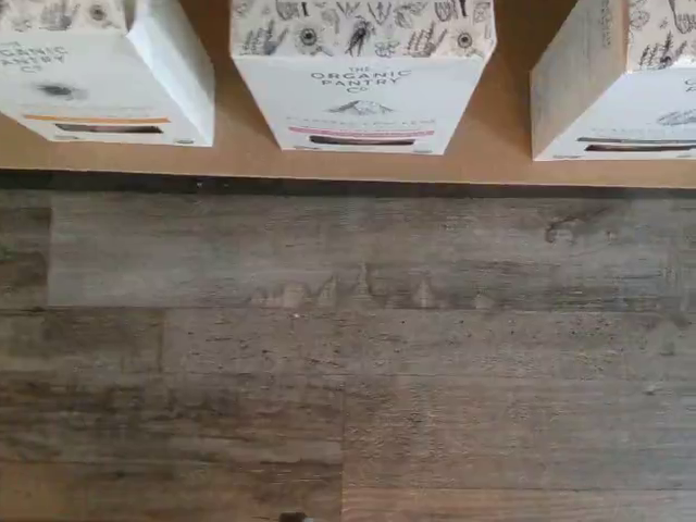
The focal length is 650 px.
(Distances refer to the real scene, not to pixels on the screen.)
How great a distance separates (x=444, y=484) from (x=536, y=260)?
19.7 cm

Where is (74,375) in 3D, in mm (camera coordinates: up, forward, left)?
(-84, 539, 231)

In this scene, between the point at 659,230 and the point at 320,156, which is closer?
the point at 320,156

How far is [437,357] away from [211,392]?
0.19 m

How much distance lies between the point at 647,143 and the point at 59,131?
1.281 ft

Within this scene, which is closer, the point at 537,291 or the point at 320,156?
the point at 320,156

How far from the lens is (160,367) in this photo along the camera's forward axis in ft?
1.77

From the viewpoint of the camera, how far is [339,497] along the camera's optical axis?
52.8 centimetres

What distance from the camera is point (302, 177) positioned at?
0.48m

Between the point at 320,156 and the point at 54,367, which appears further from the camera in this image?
the point at 54,367

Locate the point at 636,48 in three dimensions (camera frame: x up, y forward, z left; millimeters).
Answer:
(101, 297, -125)

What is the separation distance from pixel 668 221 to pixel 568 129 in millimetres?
206

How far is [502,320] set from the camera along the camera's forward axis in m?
0.54

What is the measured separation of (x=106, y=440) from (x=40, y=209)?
19.9cm

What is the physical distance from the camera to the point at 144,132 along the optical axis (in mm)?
449

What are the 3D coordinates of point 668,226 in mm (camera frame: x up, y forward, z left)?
(38, 547, -258)

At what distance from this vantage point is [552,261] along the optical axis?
545mm

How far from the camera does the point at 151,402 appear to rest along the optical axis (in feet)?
1.76

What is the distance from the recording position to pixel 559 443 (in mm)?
530

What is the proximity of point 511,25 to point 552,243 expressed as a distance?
17.6 centimetres

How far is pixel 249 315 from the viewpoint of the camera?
1.779 ft
